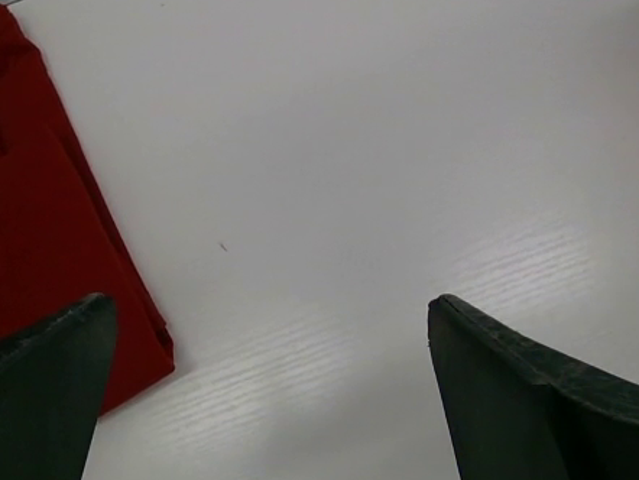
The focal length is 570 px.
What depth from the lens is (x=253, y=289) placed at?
359mm

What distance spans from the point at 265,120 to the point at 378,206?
0.098 meters

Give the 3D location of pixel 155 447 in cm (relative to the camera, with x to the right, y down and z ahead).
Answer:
(-9.9, 12.5, 33.5)

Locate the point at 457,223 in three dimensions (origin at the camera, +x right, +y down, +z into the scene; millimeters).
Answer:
(88, -11, 366)

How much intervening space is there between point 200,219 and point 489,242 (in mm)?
187

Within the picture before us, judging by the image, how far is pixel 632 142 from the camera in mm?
377

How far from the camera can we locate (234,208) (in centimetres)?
37.3

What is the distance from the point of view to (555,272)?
35.6cm

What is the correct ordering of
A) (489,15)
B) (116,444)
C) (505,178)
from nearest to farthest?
(116,444)
(505,178)
(489,15)

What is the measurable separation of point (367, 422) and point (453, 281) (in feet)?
0.331

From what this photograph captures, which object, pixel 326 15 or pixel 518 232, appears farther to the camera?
pixel 326 15

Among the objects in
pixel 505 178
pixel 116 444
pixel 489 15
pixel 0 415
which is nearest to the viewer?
pixel 0 415

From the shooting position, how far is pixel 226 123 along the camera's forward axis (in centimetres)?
38.9

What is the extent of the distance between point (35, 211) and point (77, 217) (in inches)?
1.06

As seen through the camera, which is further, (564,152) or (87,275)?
(564,152)

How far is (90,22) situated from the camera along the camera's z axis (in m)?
0.413

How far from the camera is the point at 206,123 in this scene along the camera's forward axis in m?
0.390

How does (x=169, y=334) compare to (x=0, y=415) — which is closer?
(x=0, y=415)

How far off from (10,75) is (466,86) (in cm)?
32.1

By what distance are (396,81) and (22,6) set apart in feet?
0.950

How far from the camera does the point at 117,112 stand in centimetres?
39.4

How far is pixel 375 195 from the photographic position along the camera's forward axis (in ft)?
1.222

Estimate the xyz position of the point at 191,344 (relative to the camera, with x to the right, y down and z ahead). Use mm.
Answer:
(-80, 66, 351)
